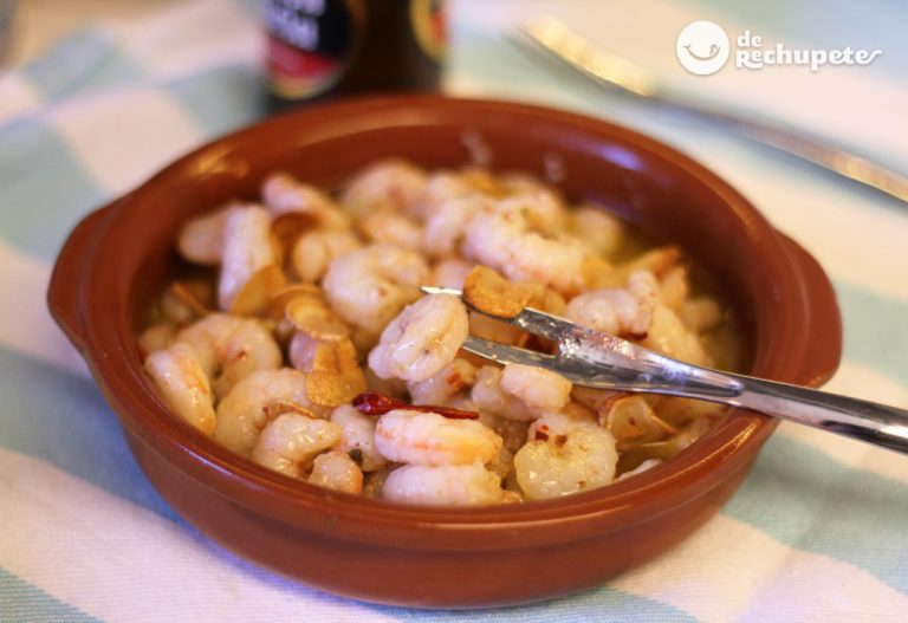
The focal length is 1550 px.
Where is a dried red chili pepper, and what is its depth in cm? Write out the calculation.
Position in the image: (394, 403)
Edges: (354, 401), (478, 415)
Apparent span = sqrt((478 - 354)^2 + (415 - 401)^2) = 125 px
Actual span ≈ 2.7 cm
Depth = focal length * actual span / apparent span = 1550 * 2.7 / 125 = 33.5 cm
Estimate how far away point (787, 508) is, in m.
0.348
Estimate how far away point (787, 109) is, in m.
0.497
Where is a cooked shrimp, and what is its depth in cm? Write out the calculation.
Position in the image: (433, 439)
Edges: (375, 433), (500, 446)
Apparent span = sqrt((500 - 375)^2 + (446 - 433)^2) = 126 px
Actual span ≈ 2.5 cm
Depth = focal length * actual span / apparent span = 1550 * 2.5 / 126 = 30.8 cm
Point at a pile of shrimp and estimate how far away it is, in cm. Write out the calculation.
Position in the image: (388, 339)
Edges: (151, 320), (738, 354)
Apparent span = sqrt((738 - 151)^2 + (354 - 320)^2) = 588 px
Actual span ≈ 13.3 cm
Depth = focal length * actual span / apparent span = 1550 * 13.3 / 588 = 35.1 cm
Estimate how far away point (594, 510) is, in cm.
29.8
